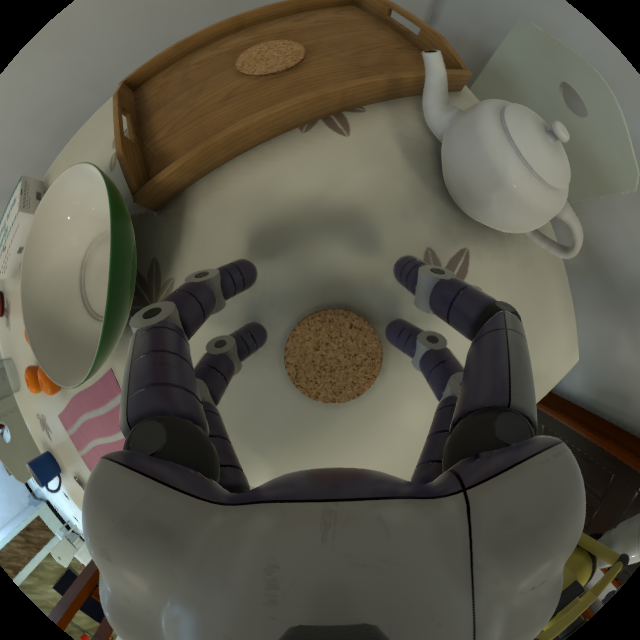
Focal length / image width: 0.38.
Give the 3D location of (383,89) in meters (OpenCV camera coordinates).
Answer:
(0.073, -0.267, 0.184)

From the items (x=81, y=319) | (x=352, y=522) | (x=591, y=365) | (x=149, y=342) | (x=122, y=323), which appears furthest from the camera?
(x=591, y=365)

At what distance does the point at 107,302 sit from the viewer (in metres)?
0.142

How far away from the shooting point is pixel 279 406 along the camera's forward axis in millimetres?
252

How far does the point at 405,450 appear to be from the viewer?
0.257 meters

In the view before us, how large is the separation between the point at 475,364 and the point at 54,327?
0.446m

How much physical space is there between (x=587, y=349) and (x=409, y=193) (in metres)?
0.998

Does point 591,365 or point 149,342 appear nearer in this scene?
point 149,342

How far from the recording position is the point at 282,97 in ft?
0.667

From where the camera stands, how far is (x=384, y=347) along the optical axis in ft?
0.797

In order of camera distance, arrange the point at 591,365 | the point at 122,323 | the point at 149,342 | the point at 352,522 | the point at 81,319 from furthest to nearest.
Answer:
the point at 591,365 → the point at 81,319 → the point at 122,323 → the point at 149,342 → the point at 352,522

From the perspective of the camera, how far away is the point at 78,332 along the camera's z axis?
0.708 ft

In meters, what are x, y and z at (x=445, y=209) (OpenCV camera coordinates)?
(0.139, -0.122, 0.225)

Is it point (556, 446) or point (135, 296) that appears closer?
point (556, 446)

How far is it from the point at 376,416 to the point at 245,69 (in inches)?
18.84

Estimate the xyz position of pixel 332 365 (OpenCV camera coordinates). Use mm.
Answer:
(12, 45, 240)

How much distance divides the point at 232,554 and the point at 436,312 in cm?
14.9

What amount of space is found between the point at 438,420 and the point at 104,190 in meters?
0.385

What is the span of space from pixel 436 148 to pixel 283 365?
0.309 meters

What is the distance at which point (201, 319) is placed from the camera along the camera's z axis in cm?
13.3

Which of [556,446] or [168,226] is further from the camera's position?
[168,226]

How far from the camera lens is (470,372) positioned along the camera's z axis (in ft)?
0.249

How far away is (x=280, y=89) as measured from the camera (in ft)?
0.661
